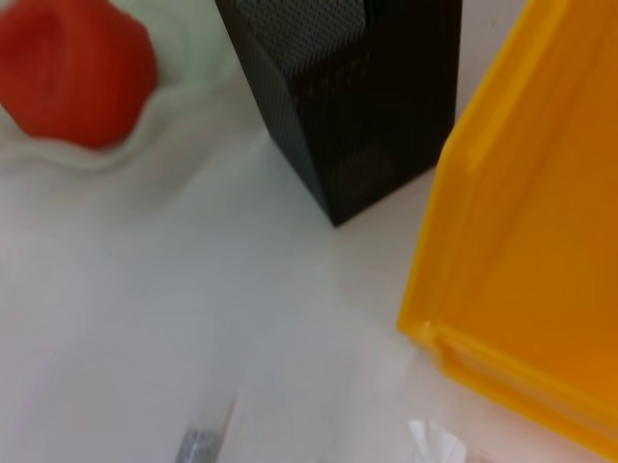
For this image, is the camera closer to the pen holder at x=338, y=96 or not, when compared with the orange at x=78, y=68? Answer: yes
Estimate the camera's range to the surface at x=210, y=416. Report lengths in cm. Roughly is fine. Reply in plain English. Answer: The depth of the surface at x=210, y=416 is 27 cm.
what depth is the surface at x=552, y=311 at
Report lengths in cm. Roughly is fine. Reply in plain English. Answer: The distance between the lens and the surface at x=552, y=311 is 26 cm.
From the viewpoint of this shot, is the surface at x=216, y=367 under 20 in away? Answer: yes
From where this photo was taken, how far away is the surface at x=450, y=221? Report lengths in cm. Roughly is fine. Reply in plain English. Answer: The depth of the surface at x=450, y=221 is 18 cm.
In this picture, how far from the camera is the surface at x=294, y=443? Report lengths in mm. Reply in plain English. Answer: The surface at x=294, y=443 is at a depth of 256 mm.
